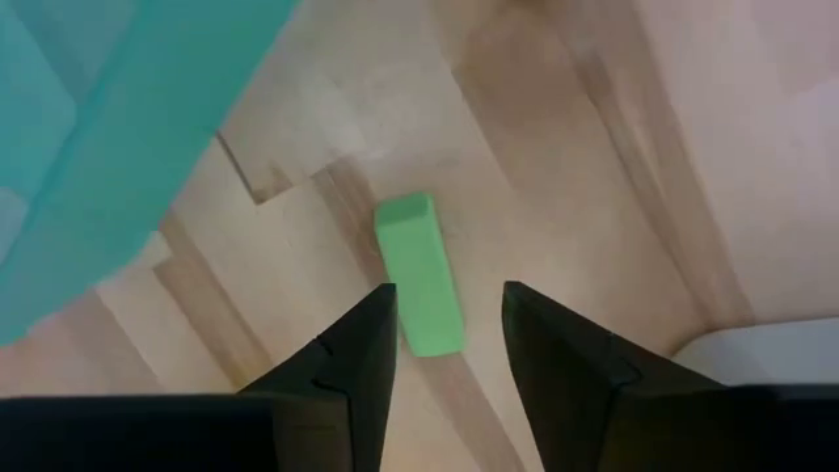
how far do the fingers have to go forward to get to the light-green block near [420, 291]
In the gripper's forward direction, the gap from the tips to the light-green block near [420, 291] measures 4.2 cm.
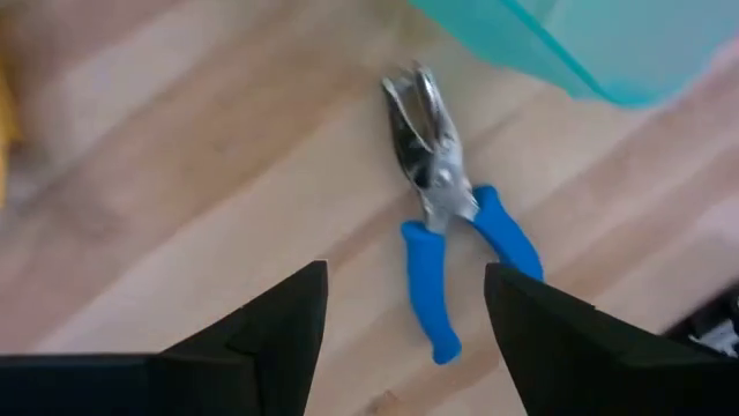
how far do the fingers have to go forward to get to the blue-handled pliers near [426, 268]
In the gripper's forward direction, the gap from the tips to the blue-handled pliers near [426, 268] measures 5.2 cm.
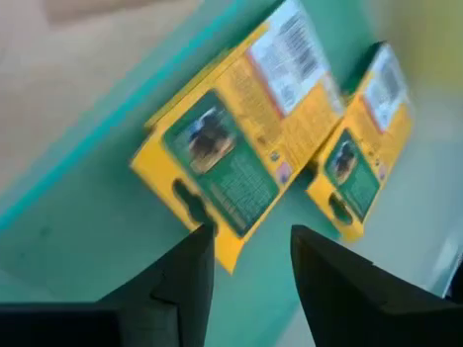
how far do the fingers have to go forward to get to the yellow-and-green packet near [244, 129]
In the gripper's forward direction, the gap from the tips to the yellow-and-green packet near [244, 129] measures 4.4 cm.
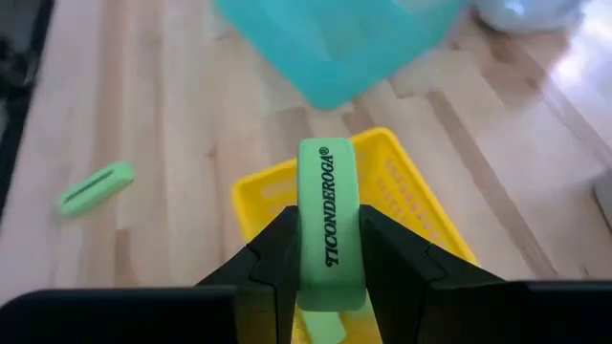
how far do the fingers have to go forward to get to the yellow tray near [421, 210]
In the gripper's forward direction, the gap from the tips to the yellow tray near [421, 210] measures 7.7 cm.
